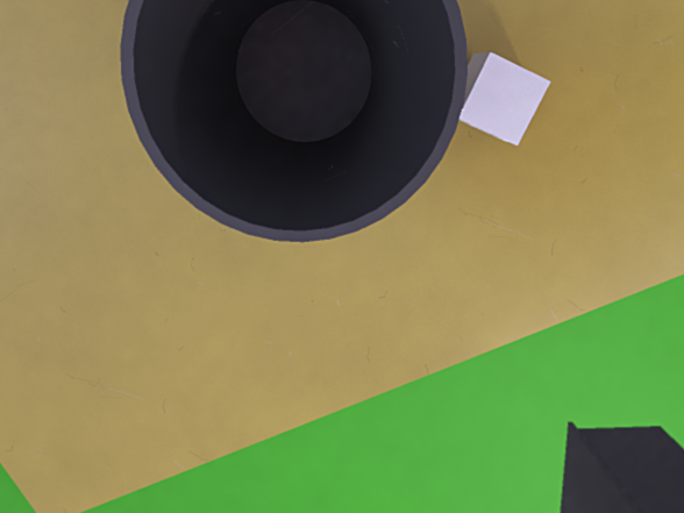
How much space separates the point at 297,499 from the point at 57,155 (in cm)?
19.1

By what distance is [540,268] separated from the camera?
0.869 feet

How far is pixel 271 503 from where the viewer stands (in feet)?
0.971

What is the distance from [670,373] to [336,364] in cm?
15.6

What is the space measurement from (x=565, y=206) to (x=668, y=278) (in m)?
0.059

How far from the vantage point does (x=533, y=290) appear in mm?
268

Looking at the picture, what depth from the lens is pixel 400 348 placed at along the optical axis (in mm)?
273

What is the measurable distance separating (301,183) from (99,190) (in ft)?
0.334

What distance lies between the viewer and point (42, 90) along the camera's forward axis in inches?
9.28

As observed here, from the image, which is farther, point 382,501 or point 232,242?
point 382,501

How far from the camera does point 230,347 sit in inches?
10.63

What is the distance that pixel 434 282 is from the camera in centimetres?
26.5

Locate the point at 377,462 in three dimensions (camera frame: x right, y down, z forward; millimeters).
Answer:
(17, 99, 292)

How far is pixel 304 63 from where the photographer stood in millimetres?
233

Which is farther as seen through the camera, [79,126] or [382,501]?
[382,501]

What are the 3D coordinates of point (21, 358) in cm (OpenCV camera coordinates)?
(-14.1, 4.5, 26.8)
